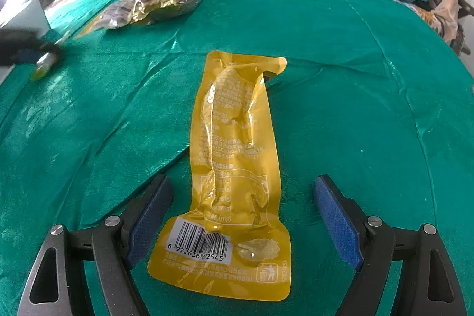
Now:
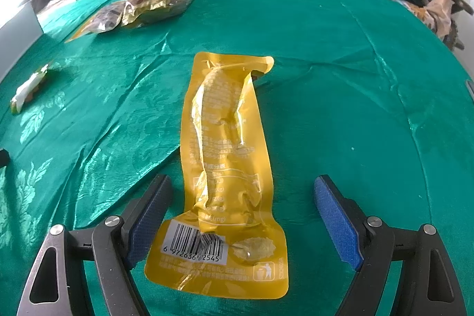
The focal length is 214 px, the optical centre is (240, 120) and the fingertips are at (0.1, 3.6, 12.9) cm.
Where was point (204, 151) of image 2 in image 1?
[214, 150]
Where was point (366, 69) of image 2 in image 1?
[375, 72]
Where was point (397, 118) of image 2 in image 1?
[403, 121]
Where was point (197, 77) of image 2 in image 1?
[208, 76]
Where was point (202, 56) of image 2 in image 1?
[214, 55]
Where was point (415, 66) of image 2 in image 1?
[422, 70]
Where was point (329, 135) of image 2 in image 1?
[337, 137]
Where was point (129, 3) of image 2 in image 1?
[138, 0]
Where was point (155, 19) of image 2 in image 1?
[165, 17]
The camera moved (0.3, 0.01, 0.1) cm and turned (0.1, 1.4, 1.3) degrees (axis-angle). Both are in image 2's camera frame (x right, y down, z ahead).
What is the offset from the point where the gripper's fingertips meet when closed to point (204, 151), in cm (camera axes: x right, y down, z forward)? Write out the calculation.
In image 1: (214, 150)
Lens distortion: small
With the camera's turn undone = (214, 150) rotated by (-0.1, -1.4, -1.3) degrees = (209, 151)
Parallax in x = 209 − 204 = 5 px, too small to triangulate
Depth ≈ 10.9 cm
Right of the camera = (x − centre x) × depth ÷ focal length = (204 − 240) × 10.9 ÷ 214 = -1.8 cm
Down from the camera = (y − centre y) × depth ÷ focal length = (151 − 120) × 10.9 ÷ 214 = 1.6 cm
Offset = (right, down, depth) − fingertips = (-1.8, 1.6, 10.9) − (0.1, 3.6, 12.9) = (-1.9, -2.0, -2.0) cm
Between the fingers? no
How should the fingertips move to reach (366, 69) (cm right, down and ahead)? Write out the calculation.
In image 1: (375, 72)
Lens distortion: too large to triangulate
Depth ≈ 18.5 cm
Right of the camera ≈ 12.8 cm
Down from the camera ≈ -5.1 cm
Offset = (right, down, depth) − fingertips = (12.8, -5.1, 18.5) − (0.1, 3.6, 12.9) = (12.7, -8.7, 5.6) cm
Between the fingers? no
